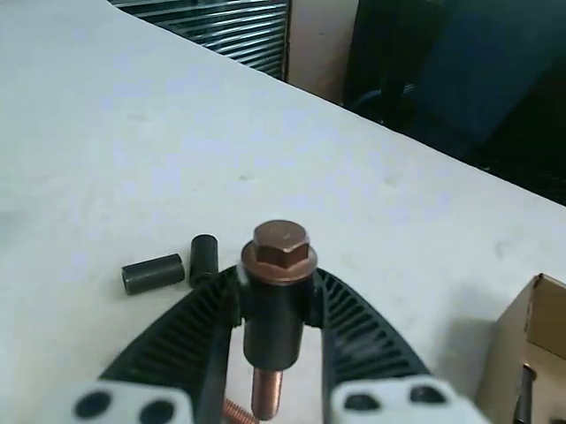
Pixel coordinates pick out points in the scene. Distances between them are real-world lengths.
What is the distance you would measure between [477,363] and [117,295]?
0.218 metres

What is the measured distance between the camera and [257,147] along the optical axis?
384mm

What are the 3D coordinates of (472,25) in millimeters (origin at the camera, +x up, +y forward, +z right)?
(195, 415, 188)

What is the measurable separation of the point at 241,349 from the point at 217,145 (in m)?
0.211

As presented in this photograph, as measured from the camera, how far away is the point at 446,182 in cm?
39.0

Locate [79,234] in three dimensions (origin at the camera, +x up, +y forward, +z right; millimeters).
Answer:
(-15, 267, -141)

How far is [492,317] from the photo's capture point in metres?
0.269

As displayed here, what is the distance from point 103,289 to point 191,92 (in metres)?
0.277

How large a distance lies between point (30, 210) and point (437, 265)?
0.960 ft

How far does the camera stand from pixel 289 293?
0.372ft

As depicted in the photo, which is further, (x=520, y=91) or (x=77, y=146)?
(x=520, y=91)

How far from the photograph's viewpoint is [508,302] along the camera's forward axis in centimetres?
28.2

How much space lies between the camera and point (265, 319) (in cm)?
11.9

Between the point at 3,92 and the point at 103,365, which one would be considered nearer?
the point at 103,365

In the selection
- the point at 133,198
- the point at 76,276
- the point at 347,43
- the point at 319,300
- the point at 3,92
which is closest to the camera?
the point at 319,300

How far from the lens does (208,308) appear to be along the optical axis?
107 millimetres

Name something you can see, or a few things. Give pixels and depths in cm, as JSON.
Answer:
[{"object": "copper bolt", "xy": [280, 249], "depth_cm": 10.9}]

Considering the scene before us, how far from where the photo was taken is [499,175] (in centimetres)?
59.7
